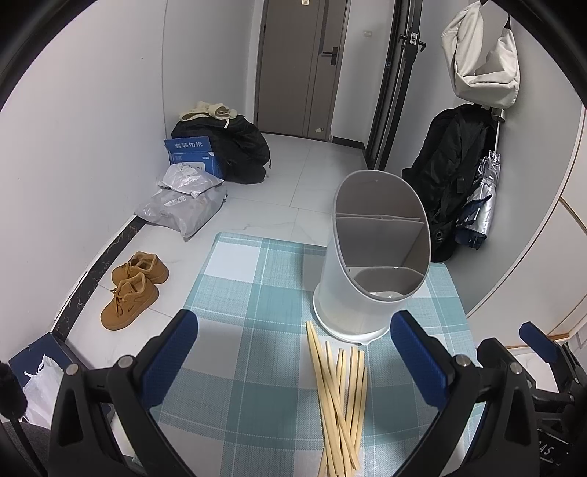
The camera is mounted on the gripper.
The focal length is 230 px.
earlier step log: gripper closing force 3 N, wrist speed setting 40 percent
How far would I have to move to get from the utensil holder near (371,279) to the chopsticks near (339,396) in a straight line?
I get 13.7 centimetres.
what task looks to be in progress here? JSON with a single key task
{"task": "probably picking up the chopsticks and putting them in the white holder"}
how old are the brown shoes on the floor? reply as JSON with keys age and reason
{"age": null, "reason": "can't tell the age of the shoes from a photo"}
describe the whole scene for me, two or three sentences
A checked cloth covers a surface with a white two-compartment holder and several pale wooden chopsticks lying on it. Behind it is a tiled entryway with a grey door, a pair of brown shoes, plastic and dark bags on the floor, and a backpack and white bag hanging on the right. Black gripper parts show at the bottom corners.
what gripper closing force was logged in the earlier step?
The logged gripper closing force was 3 N.
